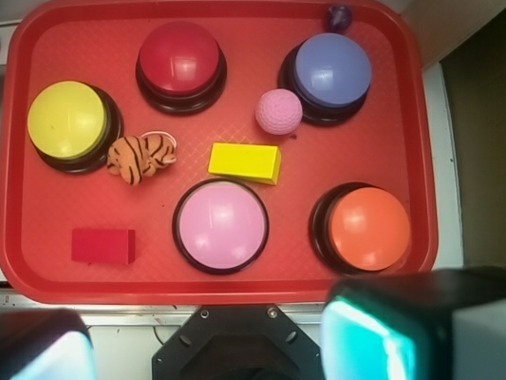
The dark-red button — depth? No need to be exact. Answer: About 268 millimeters from the camera.
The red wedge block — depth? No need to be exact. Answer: About 275 millimeters from the camera.
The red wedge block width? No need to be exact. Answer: Around 31 millimeters, I'd say.
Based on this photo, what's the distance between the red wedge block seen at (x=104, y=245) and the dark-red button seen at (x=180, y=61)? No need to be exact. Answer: approx 174 millimeters
